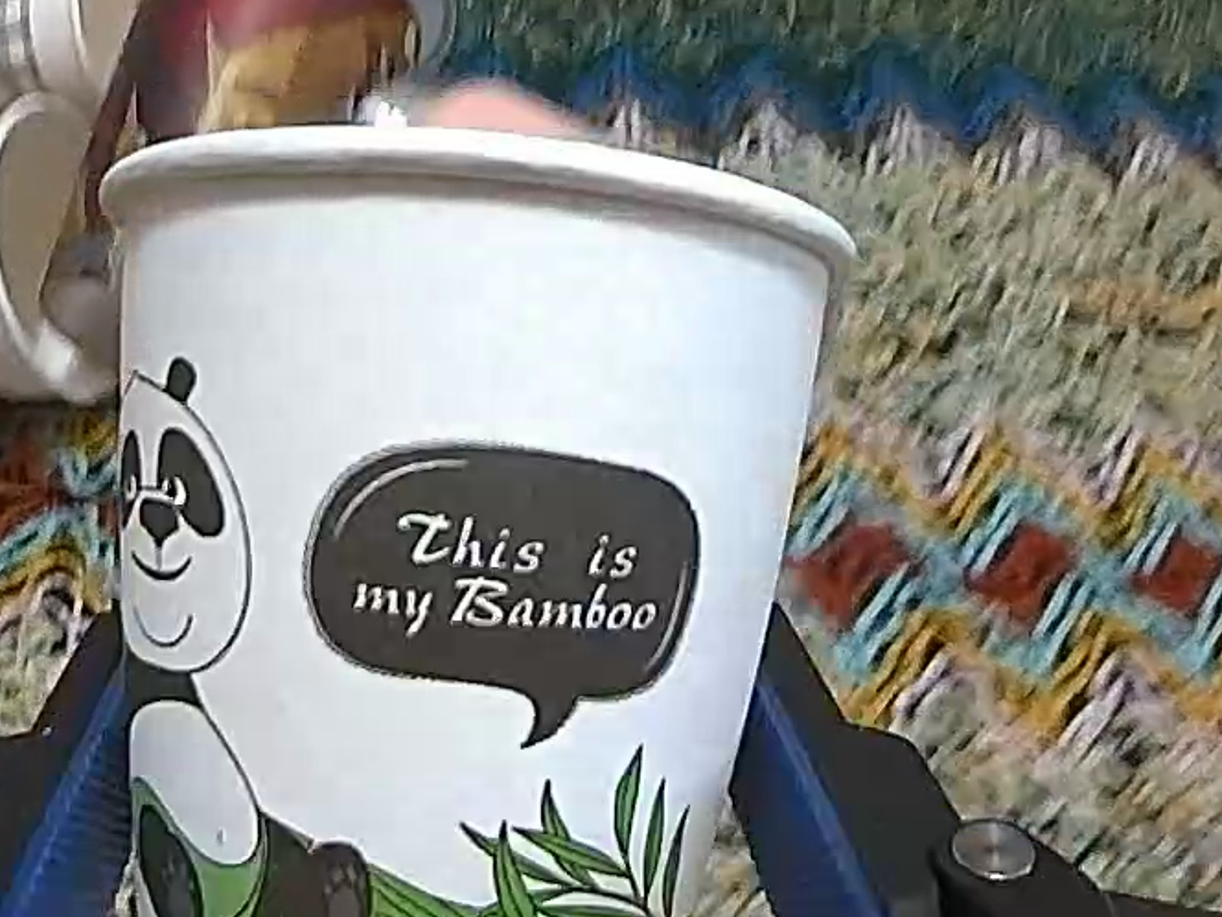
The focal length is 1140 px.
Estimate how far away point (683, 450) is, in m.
0.079
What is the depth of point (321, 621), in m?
0.077
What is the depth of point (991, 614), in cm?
21.5
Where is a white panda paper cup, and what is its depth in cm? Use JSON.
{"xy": [461, 413], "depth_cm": 7.5}
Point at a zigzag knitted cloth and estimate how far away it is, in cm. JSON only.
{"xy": [1165, 520], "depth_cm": 21.9}
